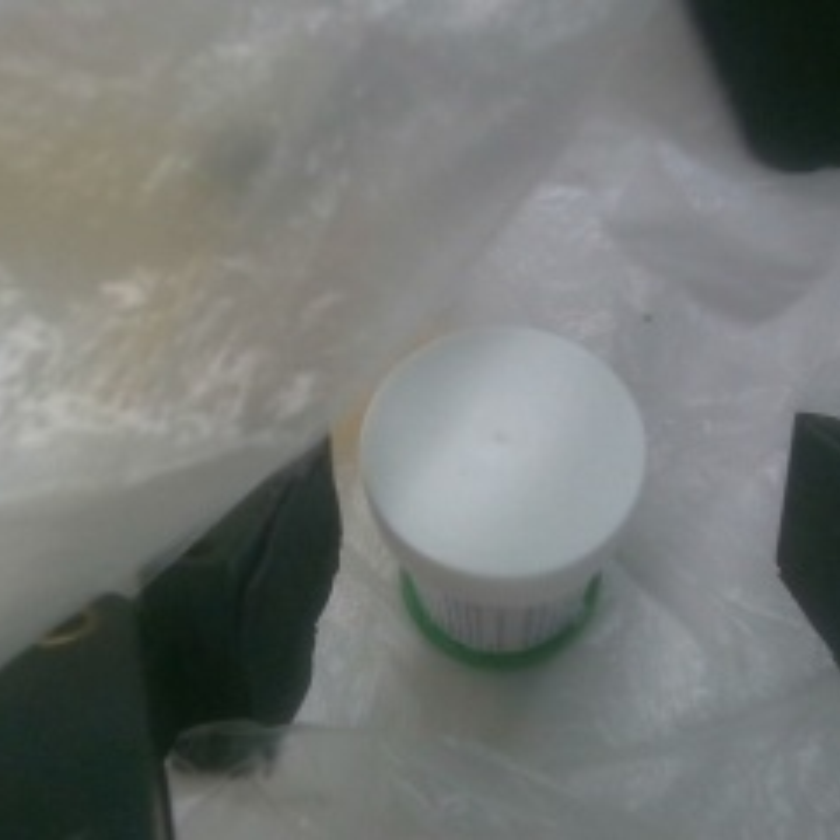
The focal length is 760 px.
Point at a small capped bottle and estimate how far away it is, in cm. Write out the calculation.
Location: (505, 481)
Edges: (432, 345), (584, 593)
Size in pixels = sqrt((584 - 432)^2 + (593 - 345)^2) = 291 px
True size ≈ 4.4 cm
Depth = focal length * true size / size in pixels = 760 * 4.4 / 291 = 11.5 cm
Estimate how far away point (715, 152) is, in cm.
21.1
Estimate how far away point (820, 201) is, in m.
0.202
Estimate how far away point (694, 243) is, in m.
0.192
